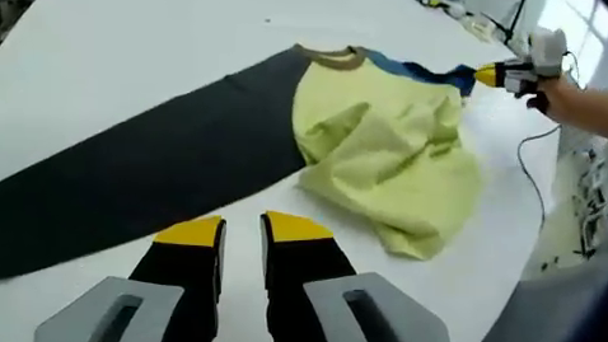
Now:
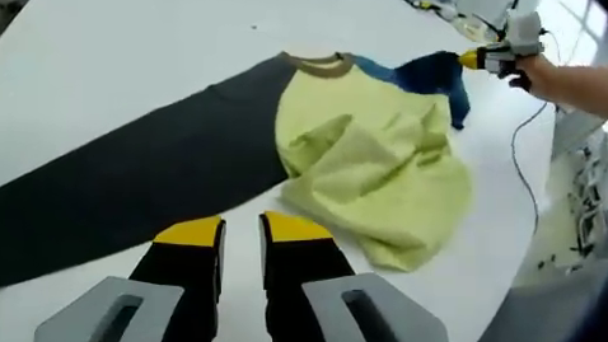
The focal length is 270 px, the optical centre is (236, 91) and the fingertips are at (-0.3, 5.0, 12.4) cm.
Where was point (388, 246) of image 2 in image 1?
[404, 233]
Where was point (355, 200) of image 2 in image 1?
[372, 187]
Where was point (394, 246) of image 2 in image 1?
[409, 233]
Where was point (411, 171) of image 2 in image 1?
[424, 161]
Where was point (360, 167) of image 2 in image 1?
[376, 154]
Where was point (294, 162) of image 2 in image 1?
[312, 149]
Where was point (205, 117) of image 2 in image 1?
[223, 106]
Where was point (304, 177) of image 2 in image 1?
[323, 163]
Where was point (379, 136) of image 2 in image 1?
[395, 125]
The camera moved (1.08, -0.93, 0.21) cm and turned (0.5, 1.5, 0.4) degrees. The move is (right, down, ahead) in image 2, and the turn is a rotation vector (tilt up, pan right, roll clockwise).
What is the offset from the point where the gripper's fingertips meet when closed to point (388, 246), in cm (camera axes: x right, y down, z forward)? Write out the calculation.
In image 1: (404, 233)
Lens distortion: too large to triangulate
Estimated depth ≈ 18.2 cm
Right of the camera ≈ 13.5 cm
Down from the camera ≈ 13.8 cm
From the fingertips = (right, down, depth) − fingertips = (13.5, 13.8, 18.2) − (-0.3, 5.0, 12.4) = (13.8, 8.8, 5.8) cm
Is that point where the fingertips would close? no
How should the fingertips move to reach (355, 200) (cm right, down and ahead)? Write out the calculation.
In image 1: (372, 187)
Lens distortion: too large to triangulate
Estimated depth ≈ 21.6 cm
Right of the camera ≈ 10.9 cm
Down from the camera ≈ 10.0 cm
From the fingertips = (right, down, depth) − fingertips = (10.9, 10.0, 21.6) − (-0.3, 5.0, 12.4) = (11.2, 5.0, 9.2) cm
Is that point where the fingertips would close? no
